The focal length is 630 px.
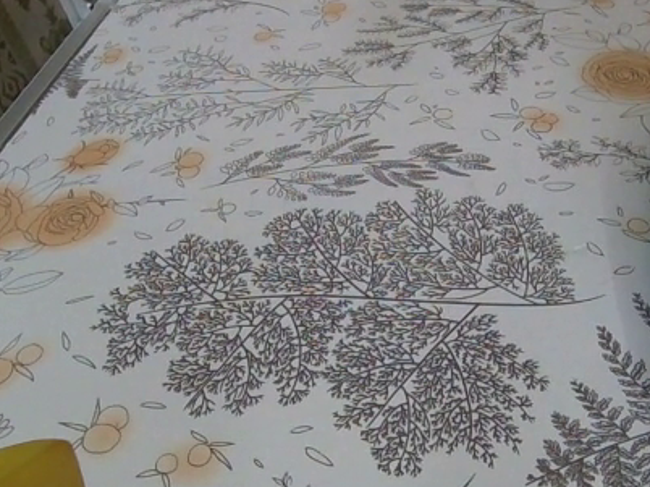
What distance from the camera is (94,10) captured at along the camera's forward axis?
41.4 centimetres

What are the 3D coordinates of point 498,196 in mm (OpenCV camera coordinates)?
(64, -17, 228)

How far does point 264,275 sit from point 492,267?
0.254 feet

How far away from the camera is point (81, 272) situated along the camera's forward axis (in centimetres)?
23.4

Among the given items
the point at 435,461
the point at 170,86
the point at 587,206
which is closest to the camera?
the point at 435,461

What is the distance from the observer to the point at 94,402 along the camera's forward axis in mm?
196

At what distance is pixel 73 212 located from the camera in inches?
10.11

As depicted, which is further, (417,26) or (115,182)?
(417,26)

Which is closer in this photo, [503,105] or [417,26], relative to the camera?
[503,105]

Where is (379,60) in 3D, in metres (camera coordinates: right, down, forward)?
(0.026, -0.088, 0.300)

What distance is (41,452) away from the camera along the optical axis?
90 millimetres

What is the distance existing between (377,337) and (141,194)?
4.69 inches

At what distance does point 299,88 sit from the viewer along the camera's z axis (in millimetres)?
293

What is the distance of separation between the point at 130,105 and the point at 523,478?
23.7cm

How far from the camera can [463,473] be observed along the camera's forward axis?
16.2 centimetres

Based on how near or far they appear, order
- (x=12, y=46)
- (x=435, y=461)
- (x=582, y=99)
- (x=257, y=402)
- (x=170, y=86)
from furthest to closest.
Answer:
(x=12, y=46), (x=170, y=86), (x=582, y=99), (x=257, y=402), (x=435, y=461)

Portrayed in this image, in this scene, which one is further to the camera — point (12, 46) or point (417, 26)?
point (12, 46)

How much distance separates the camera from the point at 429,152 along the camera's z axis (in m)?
0.250

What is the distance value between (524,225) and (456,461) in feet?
0.294

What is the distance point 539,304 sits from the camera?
0.635 ft

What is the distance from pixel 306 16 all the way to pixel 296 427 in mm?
234

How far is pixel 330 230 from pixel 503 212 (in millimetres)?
63

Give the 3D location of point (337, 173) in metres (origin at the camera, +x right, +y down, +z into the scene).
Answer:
(0.005, -0.027, 0.249)
